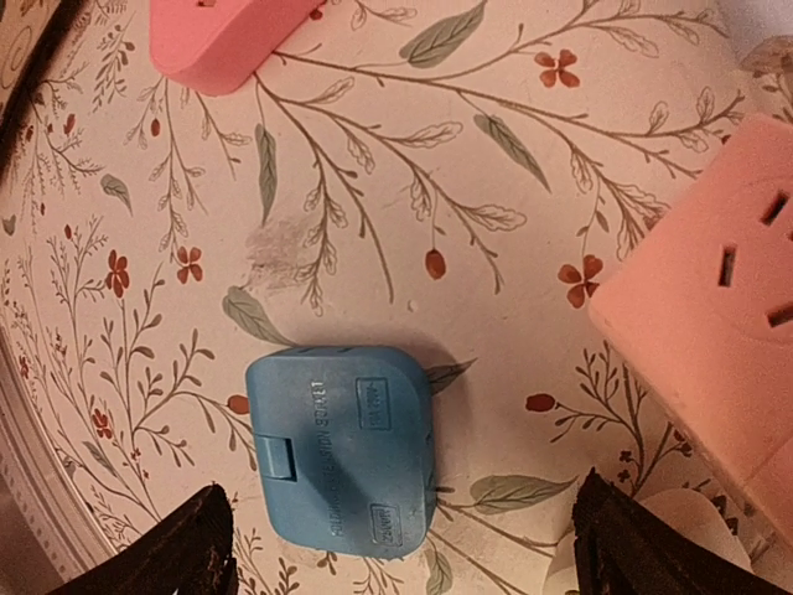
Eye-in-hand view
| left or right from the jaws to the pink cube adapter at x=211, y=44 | left |
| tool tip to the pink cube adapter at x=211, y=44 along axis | 63 mm |
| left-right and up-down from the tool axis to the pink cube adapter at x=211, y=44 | 57 mm to the left, 112 mm up |
